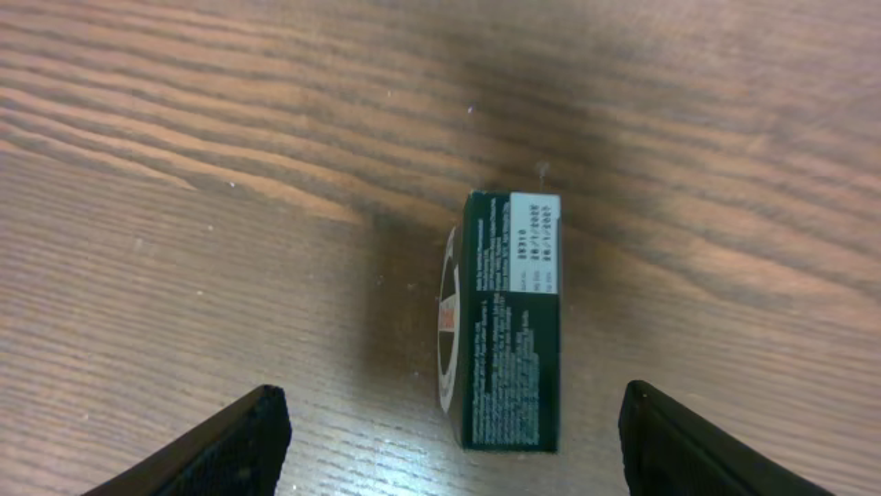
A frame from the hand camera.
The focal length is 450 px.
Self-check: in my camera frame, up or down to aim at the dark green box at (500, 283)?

up

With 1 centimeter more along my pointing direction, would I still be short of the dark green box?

yep

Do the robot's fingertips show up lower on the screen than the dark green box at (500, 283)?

yep

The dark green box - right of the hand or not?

yep

